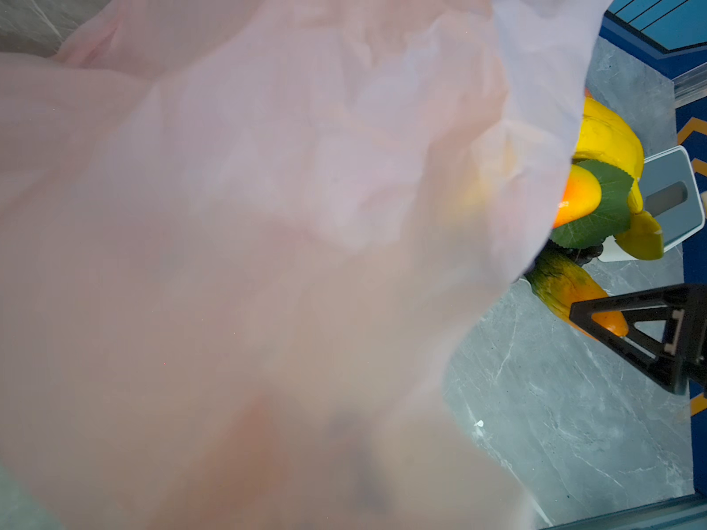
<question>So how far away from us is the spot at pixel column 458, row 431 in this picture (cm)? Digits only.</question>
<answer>33.0</answer>
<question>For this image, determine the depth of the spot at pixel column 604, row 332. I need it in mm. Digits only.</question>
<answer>244</answer>
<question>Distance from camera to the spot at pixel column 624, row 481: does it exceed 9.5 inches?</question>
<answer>yep</answer>
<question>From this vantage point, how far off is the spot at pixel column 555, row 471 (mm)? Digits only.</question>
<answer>401</answer>
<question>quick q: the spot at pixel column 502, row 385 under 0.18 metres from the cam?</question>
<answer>nope</answer>
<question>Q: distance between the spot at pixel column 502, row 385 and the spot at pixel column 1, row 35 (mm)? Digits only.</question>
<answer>569</answer>
